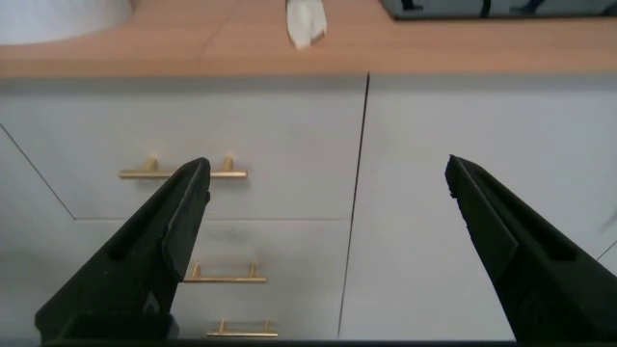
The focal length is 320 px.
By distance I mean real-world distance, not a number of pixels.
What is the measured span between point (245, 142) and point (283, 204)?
0.11m

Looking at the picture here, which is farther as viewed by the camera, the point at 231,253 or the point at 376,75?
the point at 231,253

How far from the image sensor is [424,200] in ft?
1.33

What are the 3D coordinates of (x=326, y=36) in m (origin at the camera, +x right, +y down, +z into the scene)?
(0.019, -0.128, 0.295)

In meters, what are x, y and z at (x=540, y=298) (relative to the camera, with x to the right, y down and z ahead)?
(0.057, 0.030, 0.075)

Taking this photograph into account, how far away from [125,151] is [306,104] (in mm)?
219

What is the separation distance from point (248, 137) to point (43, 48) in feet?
0.69

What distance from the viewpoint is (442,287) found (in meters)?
0.55

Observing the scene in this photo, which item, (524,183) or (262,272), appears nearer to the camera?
(524,183)

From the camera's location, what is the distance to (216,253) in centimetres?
48.7

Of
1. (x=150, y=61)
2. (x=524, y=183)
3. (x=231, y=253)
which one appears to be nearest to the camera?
(x=150, y=61)

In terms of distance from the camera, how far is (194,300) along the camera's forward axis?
0.59 metres

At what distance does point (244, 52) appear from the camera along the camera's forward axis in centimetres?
27.7

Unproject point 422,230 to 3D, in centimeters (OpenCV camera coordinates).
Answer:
(16.5, 8.2, 44.5)

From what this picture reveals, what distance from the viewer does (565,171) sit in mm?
362

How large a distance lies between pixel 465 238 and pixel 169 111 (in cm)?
42.6

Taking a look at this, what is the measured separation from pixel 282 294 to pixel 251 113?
36.7 cm

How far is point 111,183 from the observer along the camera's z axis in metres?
0.40

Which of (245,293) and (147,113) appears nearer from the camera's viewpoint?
(147,113)

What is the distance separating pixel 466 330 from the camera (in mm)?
669

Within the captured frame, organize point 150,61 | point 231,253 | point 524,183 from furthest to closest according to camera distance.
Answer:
point 231,253, point 524,183, point 150,61

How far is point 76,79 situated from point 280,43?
0.20m

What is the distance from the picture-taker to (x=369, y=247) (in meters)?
0.47
